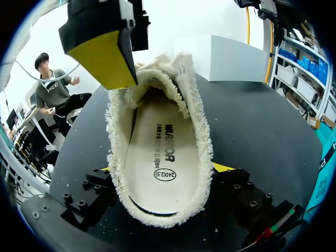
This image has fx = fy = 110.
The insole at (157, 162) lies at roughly 9 cm from the camera.
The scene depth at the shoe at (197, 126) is 8 cm.
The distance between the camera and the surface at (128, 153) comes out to 9 cm.
